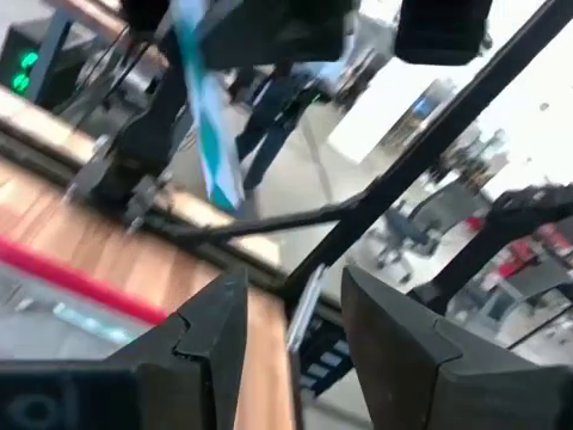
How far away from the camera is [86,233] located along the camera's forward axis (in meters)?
0.560

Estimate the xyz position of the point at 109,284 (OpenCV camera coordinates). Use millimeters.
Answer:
(-243, 96, 515)

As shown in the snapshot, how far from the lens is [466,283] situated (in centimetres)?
78.3

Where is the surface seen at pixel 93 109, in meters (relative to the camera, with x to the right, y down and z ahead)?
(-1.226, -0.671, 2.386)

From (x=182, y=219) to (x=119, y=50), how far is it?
3.514 feet

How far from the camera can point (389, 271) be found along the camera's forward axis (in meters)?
3.878

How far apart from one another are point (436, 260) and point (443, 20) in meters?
4.481

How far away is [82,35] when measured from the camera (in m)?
1.739

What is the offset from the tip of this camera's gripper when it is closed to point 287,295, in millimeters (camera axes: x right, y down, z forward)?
(-4, 135, 632)

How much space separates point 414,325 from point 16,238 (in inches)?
21.67

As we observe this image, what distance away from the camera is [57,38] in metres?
1.417

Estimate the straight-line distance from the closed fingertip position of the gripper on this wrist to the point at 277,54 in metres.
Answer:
0.108

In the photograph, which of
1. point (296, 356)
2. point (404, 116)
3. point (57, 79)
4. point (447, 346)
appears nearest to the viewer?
point (447, 346)

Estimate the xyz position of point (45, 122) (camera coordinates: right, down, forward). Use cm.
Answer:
(-44.6, -17.1, 68.8)

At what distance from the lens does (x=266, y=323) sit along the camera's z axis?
2.222 ft

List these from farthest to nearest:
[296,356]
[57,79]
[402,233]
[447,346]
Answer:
[402,233] > [57,79] > [296,356] > [447,346]

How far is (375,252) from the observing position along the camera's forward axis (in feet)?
13.351

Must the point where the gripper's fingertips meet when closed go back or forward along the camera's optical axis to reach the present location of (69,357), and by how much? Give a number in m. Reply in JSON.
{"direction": "forward", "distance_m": 0.289}

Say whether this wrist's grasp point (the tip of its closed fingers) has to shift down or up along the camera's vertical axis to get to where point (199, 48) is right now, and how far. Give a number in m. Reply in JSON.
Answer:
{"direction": "up", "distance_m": 0.080}

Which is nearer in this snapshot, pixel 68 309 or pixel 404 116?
pixel 68 309

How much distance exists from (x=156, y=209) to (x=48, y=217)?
0.597ft

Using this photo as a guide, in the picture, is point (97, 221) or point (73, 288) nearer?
point (73, 288)

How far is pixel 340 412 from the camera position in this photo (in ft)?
6.599

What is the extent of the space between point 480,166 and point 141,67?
420.0cm

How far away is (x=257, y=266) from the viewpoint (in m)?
0.763

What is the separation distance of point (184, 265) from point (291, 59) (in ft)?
1.731

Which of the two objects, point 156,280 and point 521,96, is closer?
point 156,280
